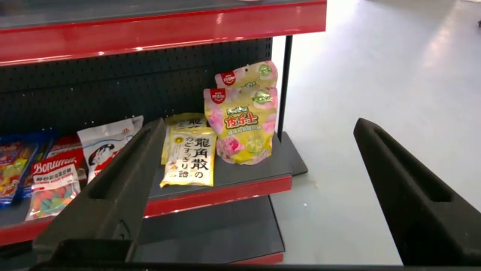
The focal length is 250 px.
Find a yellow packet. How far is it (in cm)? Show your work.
Position in the image: (189, 166)
Opposite edges: (168, 156), (213, 159)
Span in the image = √((213 − 168)² + (159 − 156)²) = 45 px
Real span ≈ 11.9 cm
Depth = focal length × real span ÷ span in the image = 250 × 11.9 ÷ 45 = 66.1 cm
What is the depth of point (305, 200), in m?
1.13
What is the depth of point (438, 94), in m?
1.64
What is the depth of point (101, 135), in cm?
67.8
